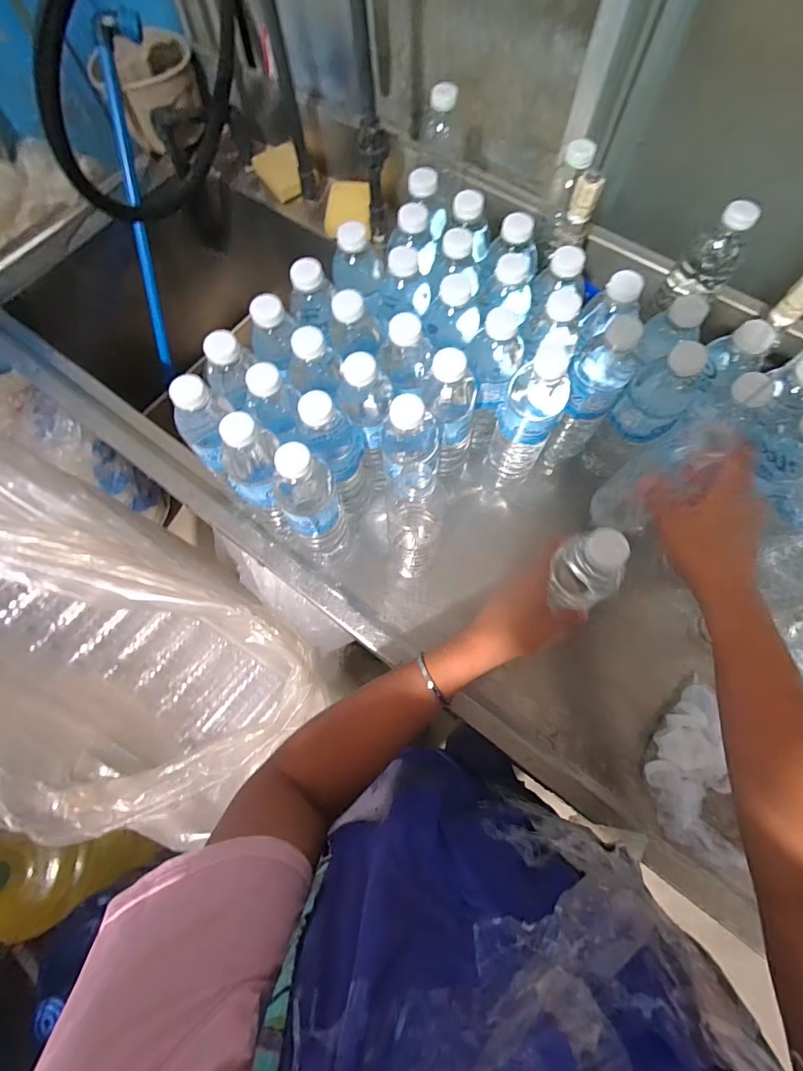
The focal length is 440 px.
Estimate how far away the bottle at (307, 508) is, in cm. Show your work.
Edge pixels: (289, 441), (330, 558)
True size ≈ 13.3 cm
Size in the image = √((330 − 289)² + (558 − 441)²) = 124 px
Depth = focal length × true size / size in the image = 440 × 13.3 / 124 = 47.2 cm
